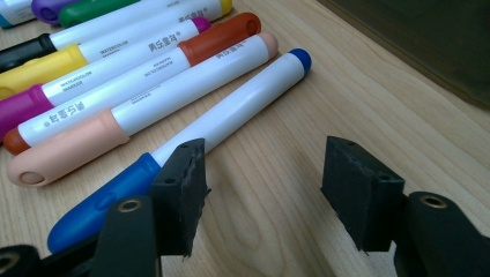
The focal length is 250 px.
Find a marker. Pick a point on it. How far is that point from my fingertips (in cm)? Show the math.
Where the fingertips would meet: pixel (264, 153), depth ~ 11.2 cm
Marker: pixel (79, 225), depth ~ 8.1 cm
Forward = object depth - fingertip depth = 8.1 - 11.2 = -3.1 cm
Right of the fingertips ~ -6.3 cm
Down from the fingertips ~ 2.2 cm
Straight-line distance = sqrt(forward**2 + right**2 + down**2) = sqrt((-3.1)**2 + (-6.3)**2 + 2.2**2) = 7.4 cm
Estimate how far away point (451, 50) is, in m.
0.139
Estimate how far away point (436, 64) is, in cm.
13.5
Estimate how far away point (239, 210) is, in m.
0.105
